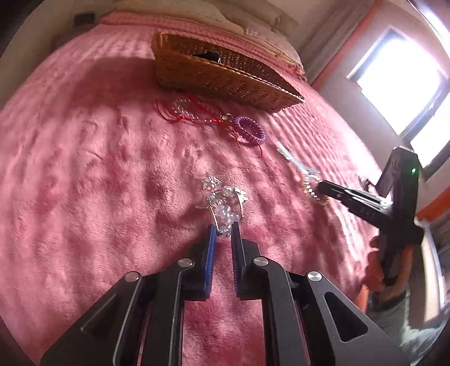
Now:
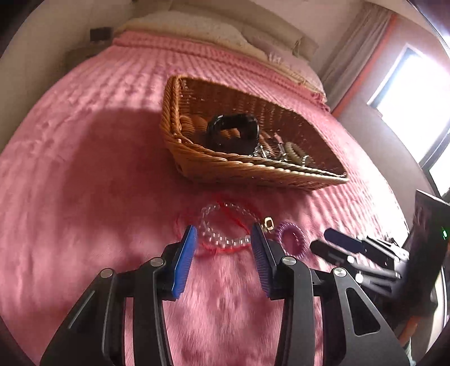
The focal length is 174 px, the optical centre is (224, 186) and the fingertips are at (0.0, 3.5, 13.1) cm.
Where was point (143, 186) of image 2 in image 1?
[134, 89]
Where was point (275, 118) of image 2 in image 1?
[240, 64]
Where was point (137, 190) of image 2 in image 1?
[129, 89]
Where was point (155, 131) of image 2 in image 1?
[143, 66]
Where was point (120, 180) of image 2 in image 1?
[117, 86]
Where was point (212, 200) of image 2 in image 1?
[185, 97]
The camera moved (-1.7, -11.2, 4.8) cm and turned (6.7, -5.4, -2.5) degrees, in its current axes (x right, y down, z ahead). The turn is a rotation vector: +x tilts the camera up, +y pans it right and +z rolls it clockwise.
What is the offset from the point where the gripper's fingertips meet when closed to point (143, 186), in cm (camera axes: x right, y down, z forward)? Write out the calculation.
In image 1: (134, 89)
Lens distortion: too large to triangulate
Depth ≈ 15.6 cm
Right of the camera ≈ -7.9 cm
Down from the camera ≈ 0.1 cm
From the fingertips = (right, down, depth) - fingertips = (-7.9, 0.1, 15.6) - (0.0, 3.5, 13.1) = (-7.9, -3.4, 2.5) cm
Would closing now pinch that exact spot? no
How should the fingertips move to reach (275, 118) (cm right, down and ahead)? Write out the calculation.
In image 1: (240, 64)
Lens distortion: too large to triangulate
Depth ≈ 31.4 cm
Right of the camera ≈ 10.0 cm
Down from the camera ≈ -13.3 cm
From the fingertips = (right, down, depth) - fingertips = (10.0, -13.3, 31.4) - (0.0, 3.5, 13.1) = (10.0, -16.8, 18.3) cm
Would closing now pinch that exact spot? no
